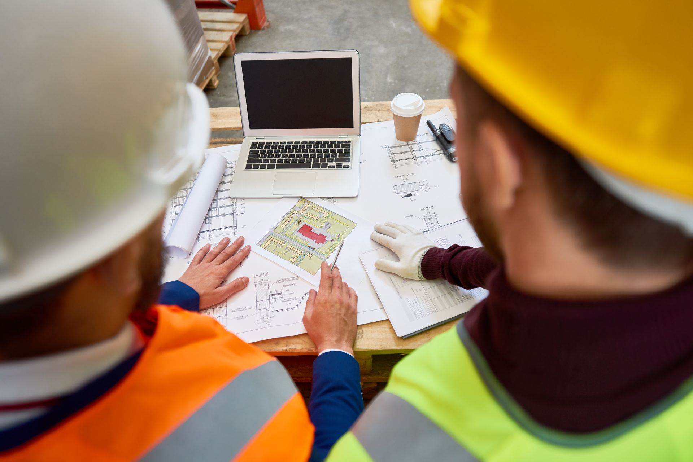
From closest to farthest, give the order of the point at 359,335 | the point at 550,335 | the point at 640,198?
1. the point at 640,198
2. the point at 550,335
3. the point at 359,335

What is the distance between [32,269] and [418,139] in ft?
3.97

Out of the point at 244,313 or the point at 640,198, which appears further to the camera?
the point at 244,313

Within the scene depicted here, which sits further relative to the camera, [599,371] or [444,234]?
[444,234]

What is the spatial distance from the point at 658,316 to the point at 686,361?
2.4 inches

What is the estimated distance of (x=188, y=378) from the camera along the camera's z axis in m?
0.64

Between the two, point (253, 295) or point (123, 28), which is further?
point (253, 295)

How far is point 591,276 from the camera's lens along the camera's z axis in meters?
0.49

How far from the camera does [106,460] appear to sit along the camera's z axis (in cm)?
52

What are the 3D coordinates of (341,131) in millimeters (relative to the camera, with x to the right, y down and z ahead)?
(-17, -329, 1444)

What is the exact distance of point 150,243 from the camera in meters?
0.57

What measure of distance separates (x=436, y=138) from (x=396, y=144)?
0.13 metres

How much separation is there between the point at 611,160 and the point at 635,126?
3 cm

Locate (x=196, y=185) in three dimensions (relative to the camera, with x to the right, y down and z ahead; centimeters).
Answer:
(-45, -14, 131)

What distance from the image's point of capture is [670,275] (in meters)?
0.49

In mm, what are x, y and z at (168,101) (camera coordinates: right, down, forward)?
(-203, -148, 497)

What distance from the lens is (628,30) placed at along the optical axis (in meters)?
0.35

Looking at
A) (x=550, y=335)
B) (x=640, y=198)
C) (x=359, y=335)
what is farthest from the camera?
(x=359, y=335)

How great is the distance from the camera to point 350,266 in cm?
113

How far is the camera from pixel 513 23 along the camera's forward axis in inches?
16.0

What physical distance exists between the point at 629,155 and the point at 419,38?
337cm

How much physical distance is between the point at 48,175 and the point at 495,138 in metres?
0.45

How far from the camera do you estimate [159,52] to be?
0.46m
